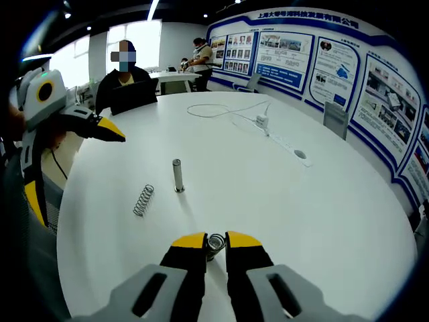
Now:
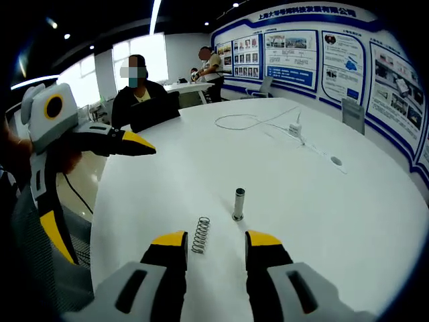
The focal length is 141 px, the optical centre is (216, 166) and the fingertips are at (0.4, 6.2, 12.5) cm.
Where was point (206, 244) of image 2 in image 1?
[147, 209]
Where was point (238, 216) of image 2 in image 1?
[179, 188]
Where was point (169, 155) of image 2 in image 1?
[140, 137]
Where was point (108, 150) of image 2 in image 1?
[86, 134]
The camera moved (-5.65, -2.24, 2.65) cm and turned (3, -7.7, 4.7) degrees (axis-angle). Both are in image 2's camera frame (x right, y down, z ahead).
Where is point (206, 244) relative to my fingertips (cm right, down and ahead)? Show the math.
Match in image 1: (147, 209)
Lens distortion: too large to triangulate
Depth ≈ 16.8 cm
Right of the camera ≈ -1.4 cm
Down from the camera ≈ 10.5 cm
Offset = (right, down, depth) − fingertips = (-1.4, 10.5, 16.8) − (0.4, 6.2, 12.5) = (-1.8, 4.3, 4.3) cm
Between the fingers? no
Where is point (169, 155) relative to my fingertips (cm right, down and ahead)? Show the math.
Match in image 1: (140, 137)
Lens distortion: too large to triangulate
Depth ≈ 34.5 cm
Right of the camera ≈ -12.1 cm
Down from the camera ≈ -2.7 cm
Offset = (right, down, depth) − fingertips = (-12.1, -2.7, 34.5) − (0.4, 6.2, 12.5) = (-12.5, -8.9, 22.0) cm
Between the fingers? no
